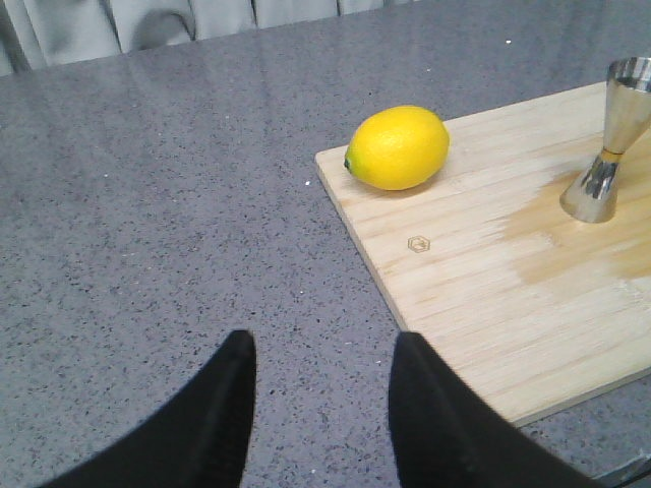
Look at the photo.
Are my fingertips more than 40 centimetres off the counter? no
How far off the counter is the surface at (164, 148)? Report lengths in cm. Its height is 0.0 centimetres.
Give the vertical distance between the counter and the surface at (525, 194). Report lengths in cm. Its height is 1.8 centimetres.
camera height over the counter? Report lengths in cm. The camera is at 30.3 centimetres.
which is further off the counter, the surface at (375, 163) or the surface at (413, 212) It's the surface at (375, 163).
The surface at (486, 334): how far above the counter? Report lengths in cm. Its height is 1.7 centimetres.
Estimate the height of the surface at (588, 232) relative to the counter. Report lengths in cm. Its height is 1.8 centimetres.
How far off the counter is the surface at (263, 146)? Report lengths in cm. It's 0.0 centimetres up.
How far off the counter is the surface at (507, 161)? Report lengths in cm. Its height is 1.8 centimetres.
